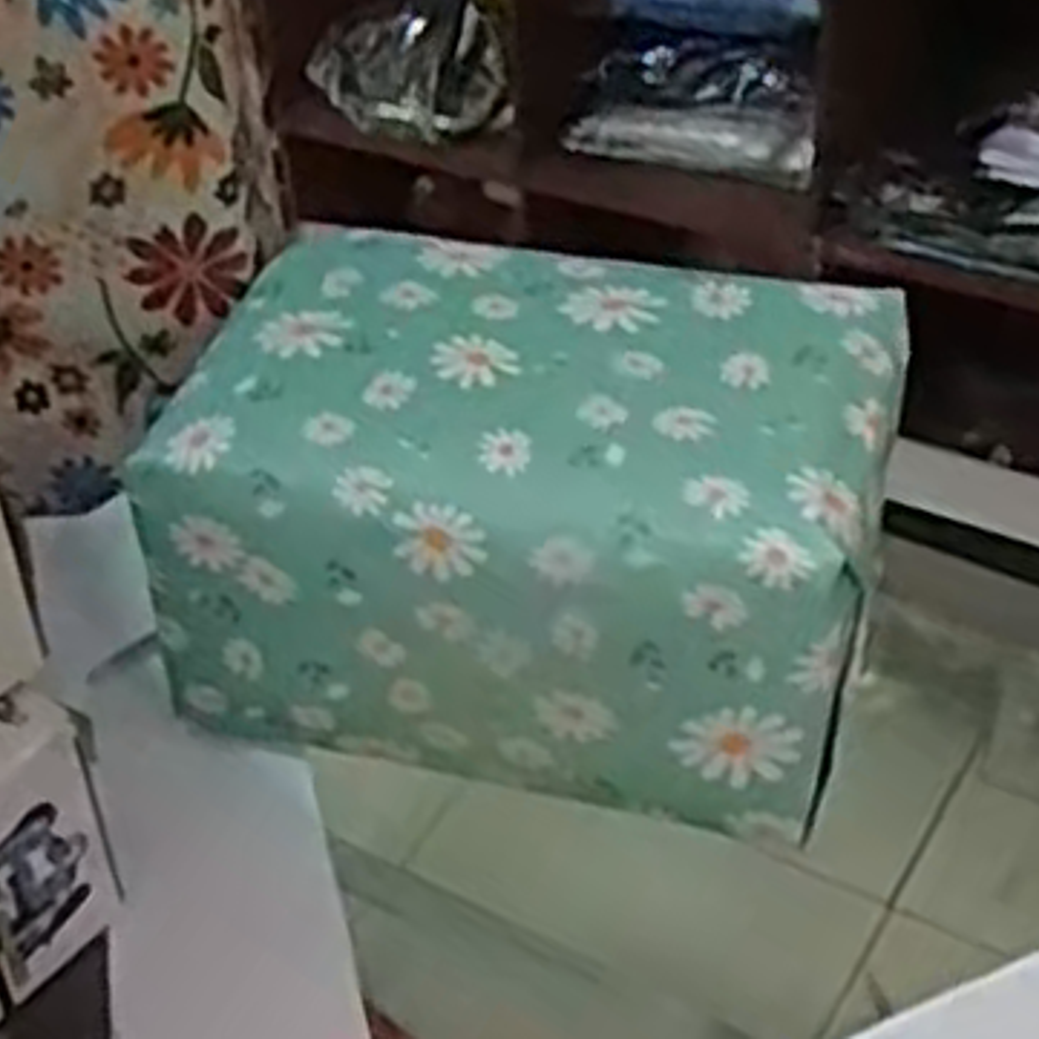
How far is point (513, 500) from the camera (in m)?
0.339
